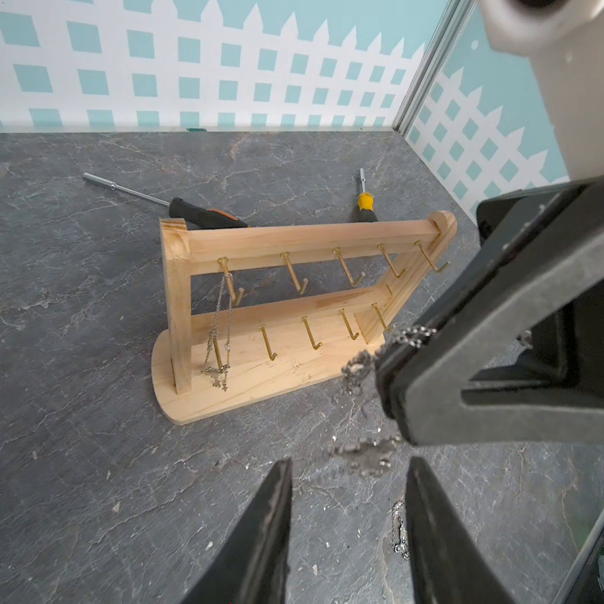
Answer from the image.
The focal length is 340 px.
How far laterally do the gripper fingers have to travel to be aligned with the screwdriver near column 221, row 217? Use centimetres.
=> Close to 15.2 cm to the left.
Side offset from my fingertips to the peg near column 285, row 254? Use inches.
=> I'd say 1.6 in to the left.
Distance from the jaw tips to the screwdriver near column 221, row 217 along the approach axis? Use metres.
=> 0.339 m from the fingertips.
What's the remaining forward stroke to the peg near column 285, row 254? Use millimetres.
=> 146 mm.
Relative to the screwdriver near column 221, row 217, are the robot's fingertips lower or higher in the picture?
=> In the picture, the robot's fingertips appear lower than the screwdriver near column 221, row 217.
